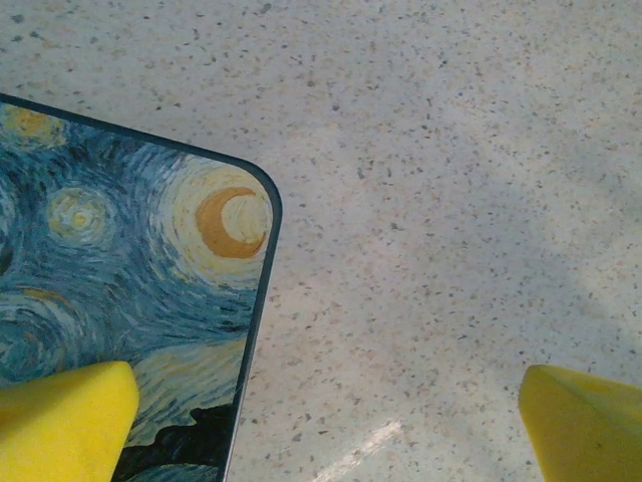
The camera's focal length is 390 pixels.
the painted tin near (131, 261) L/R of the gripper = left
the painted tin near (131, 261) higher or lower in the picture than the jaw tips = higher
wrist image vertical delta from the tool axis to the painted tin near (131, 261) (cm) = up 2.4
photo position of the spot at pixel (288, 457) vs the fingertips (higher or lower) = lower
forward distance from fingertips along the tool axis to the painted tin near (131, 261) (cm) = 1.6
